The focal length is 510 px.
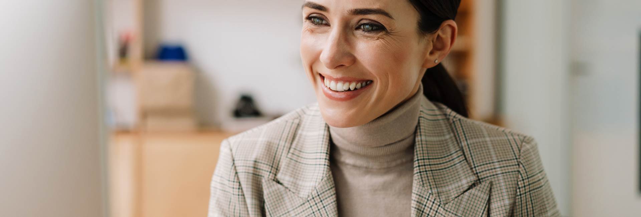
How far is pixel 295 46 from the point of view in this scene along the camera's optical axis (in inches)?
141

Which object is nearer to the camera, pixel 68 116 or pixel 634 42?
pixel 68 116

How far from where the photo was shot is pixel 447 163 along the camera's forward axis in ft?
3.56

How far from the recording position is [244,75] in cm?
356

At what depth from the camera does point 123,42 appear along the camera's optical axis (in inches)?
131

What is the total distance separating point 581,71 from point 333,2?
2.18 metres

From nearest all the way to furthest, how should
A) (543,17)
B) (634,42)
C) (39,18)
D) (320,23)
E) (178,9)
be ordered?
(39,18), (320,23), (634,42), (543,17), (178,9)

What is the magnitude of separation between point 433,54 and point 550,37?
2.06 metres

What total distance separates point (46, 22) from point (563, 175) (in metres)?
2.69

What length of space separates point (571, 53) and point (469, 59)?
35.9 inches

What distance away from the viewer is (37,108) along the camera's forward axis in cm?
64

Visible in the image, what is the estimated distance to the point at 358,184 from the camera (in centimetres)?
107

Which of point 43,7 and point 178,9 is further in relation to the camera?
point 178,9

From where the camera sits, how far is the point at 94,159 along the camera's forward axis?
0.73 m

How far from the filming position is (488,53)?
3.35 m

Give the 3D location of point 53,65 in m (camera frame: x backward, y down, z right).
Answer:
(-0.65, -0.06, -0.34)

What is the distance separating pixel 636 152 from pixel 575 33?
70cm

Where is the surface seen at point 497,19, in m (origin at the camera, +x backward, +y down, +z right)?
(-3.51, -0.62, 1.23)

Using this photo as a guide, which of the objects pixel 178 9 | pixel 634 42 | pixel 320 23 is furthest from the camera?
pixel 178 9

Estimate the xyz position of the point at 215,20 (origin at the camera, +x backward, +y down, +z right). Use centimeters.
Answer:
(-350, -61, -73)

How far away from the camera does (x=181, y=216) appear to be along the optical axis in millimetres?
3070

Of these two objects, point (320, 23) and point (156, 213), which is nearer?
point (320, 23)

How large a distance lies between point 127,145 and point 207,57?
32.5 inches
